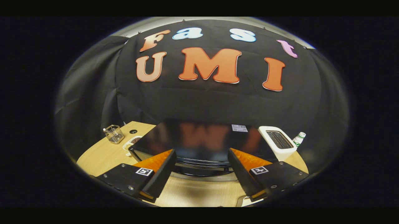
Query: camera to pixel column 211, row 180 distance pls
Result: About 0.280 meters.
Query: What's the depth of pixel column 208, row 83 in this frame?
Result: 0.576 meters.
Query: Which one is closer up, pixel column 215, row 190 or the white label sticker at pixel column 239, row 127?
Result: Pixel column 215, row 190 is closer.
